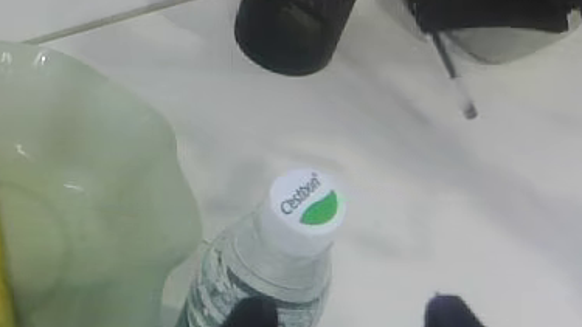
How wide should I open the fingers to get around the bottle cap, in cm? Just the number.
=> 2.9
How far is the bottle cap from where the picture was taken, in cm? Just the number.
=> 28.2
